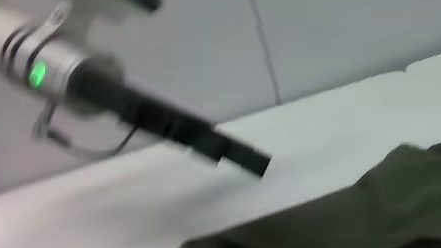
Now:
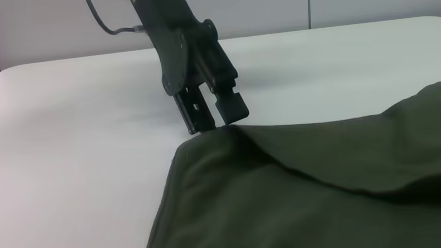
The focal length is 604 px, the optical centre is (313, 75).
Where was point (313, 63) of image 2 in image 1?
[286, 142]
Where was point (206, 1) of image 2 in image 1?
[176, 99]
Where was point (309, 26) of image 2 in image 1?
[277, 101]
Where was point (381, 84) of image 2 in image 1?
[352, 153]
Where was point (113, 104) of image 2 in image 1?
[100, 220]
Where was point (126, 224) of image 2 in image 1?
out of view
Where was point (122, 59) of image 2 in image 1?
[104, 170]
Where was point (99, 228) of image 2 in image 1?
out of view
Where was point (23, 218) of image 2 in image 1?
out of view
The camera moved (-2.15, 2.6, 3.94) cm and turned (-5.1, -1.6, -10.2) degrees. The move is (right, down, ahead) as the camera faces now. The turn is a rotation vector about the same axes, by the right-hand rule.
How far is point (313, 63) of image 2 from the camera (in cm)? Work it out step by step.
Same point in image 1: (286, 142)
Lens distortion: small
With the camera's turn undone = (286, 142) rotated by (5.1, 1.6, 10.2) degrees = (296, 84)
Shift in y = 84 - 63 = 21 px
Pixels from centre = 84 - 75 = 9 px
Depth = (focal length * move down - pixels from centre * move ahead) / shift = (604 * 2.6 - 9 * 3.94) / 21 = (1570.4 - 35.46) / 21 = 1534.94 / 21 = 73.1 cm
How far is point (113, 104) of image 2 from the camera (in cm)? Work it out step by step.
Same point in image 1: (100, 220)
Lens distortion: small
With the camera's turn undone = (100, 220) rotated by (5.1, 1.6, 10.2) degrees = (105, 126)
Shift in y = 126 - 104 = 22 px
Pixels from centre = 126 - 75 = 51 px
Depth = (focal length * move down - pixels from centre * move ahead) / shift = (604 * 2.6 - 51 * 3.94) / 22 = (1570.4 - 200.94) / 22 = 1369.46 / 22 = 62.2 cm
